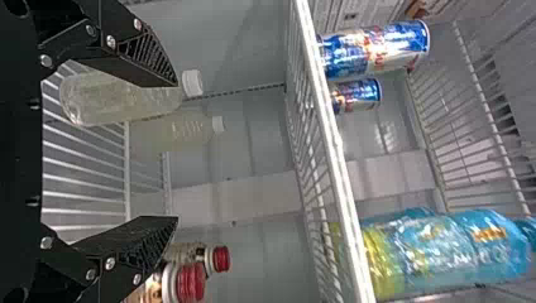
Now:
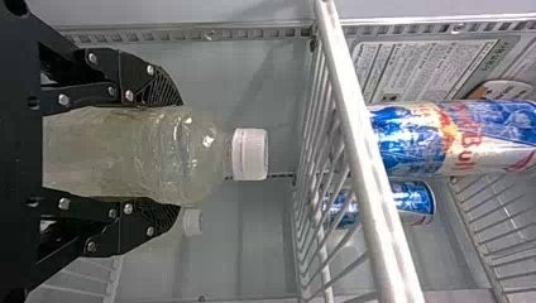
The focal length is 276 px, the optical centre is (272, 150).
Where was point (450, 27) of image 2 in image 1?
out of view
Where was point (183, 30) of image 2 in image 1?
out of view
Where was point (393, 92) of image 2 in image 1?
[353, 11]
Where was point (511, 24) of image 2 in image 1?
out of view
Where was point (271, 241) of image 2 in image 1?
[272, 135]
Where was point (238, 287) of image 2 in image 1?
[253, 168]
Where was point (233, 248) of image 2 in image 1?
[245, 143]
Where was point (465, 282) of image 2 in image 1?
[411, 147]
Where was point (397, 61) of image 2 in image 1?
out of view
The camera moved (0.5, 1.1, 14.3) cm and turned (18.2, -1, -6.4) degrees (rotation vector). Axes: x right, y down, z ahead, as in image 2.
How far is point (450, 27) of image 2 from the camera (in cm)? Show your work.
In image 1: out of view, so can't triangulate
Depth by eye ≈ 24.9 cm
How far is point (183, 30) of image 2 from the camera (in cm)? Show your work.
In image 1: out of view, so can't triangulate
Depth by eye ≈ 24.1 cm
